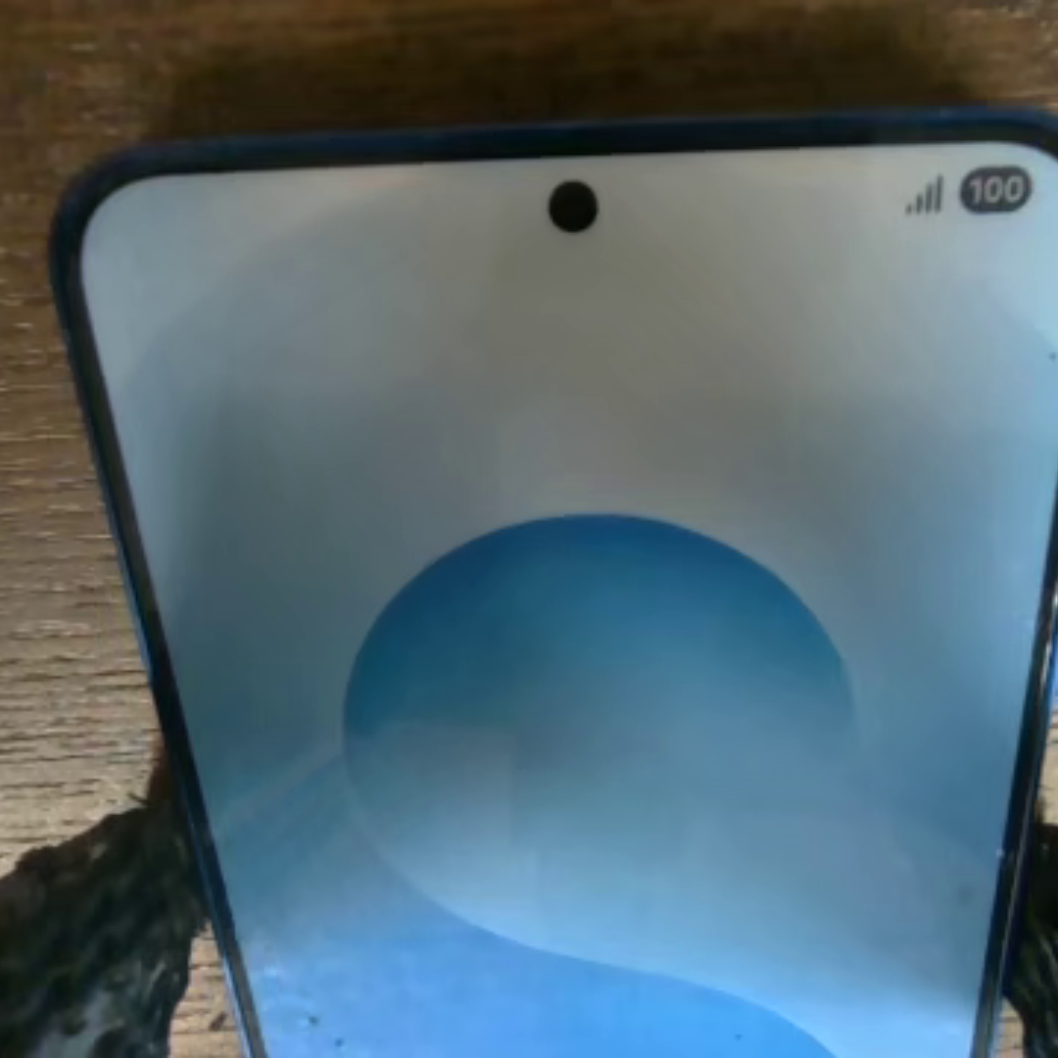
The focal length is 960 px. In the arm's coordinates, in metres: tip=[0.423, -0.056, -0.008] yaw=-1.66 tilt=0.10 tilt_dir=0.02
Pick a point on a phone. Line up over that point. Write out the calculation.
Phone: pixel (595, 409)
Where the gripper would land: (603, 868)
Gap right in the picture ≈ -0.001 m
Gap up in the picture ≈ 0.049 m
Picture right, in the arm's axes = (cos(yaw), sin(yaw)) = (cos(-1.66), sin(-1.66)) = (-0.089, -0.996)
Picture up, in the arm's axes = (-sin(yaw), cos(yaw)) = (0.996, -0.089)
Move = gap right × picture right + gap up × picture up = -0.001 × (-0.089, -0.996) + 0.049 × (0.996, -0.089) = (0.049, -0.003) m
Target = tip + move = (0.423, -0.056) + (0.049, -0.003) = (0.472, -0.059) m
Distance to move = √(0.049² + (-0.003)²) = 0.049 m
Lined up already (within 0.02 m)? 0.049 ≥ 0.02, so no
